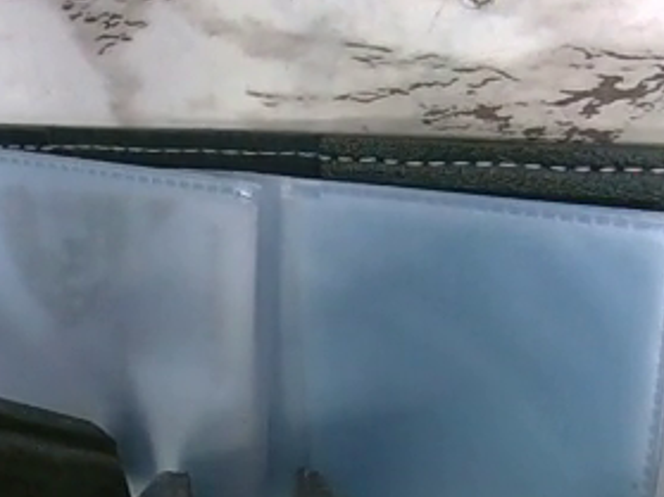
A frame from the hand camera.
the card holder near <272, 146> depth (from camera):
13.5 centimeters
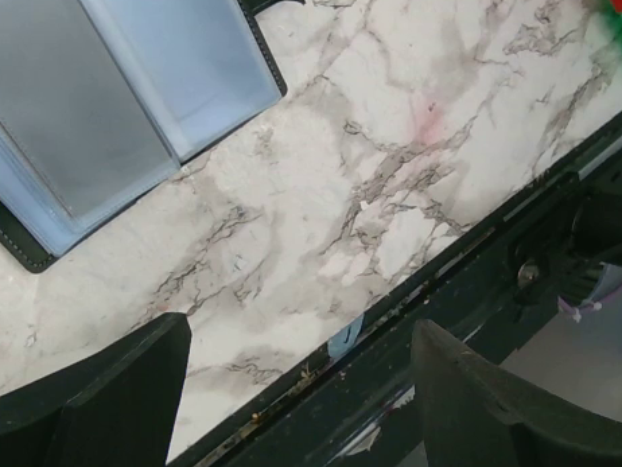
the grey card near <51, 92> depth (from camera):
22.1 centimeters
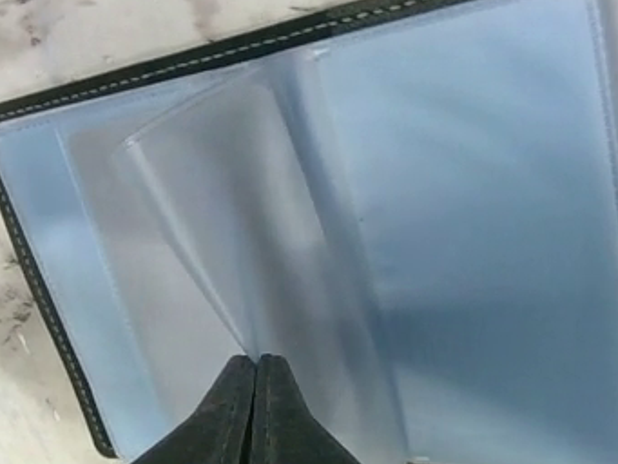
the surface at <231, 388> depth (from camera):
11.9 centimeters
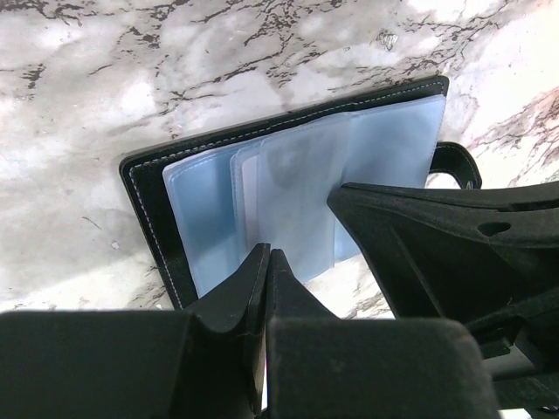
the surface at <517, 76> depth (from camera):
20.3 centimeters
